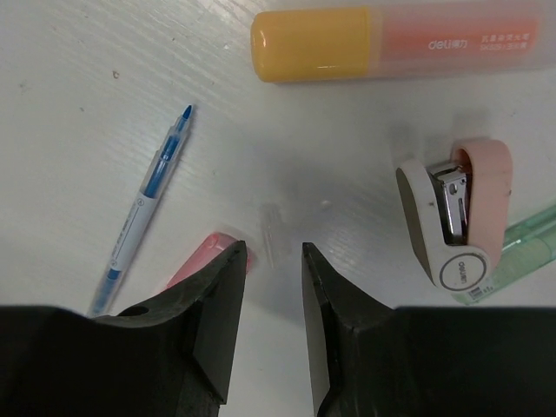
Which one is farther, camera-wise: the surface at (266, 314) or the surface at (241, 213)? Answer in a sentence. It would be the surface at (266, 314).
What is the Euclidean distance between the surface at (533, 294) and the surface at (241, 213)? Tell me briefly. 169 mm or so.
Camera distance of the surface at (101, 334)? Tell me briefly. Estimated at 39 mm.
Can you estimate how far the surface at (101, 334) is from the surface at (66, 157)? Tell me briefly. Just about 145 mm.
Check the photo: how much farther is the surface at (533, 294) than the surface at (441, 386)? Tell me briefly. Approximately 160 mm.
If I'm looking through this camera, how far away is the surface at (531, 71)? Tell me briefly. Depth: 137 mm.
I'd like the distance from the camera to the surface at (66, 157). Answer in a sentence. It's 155 mm away.
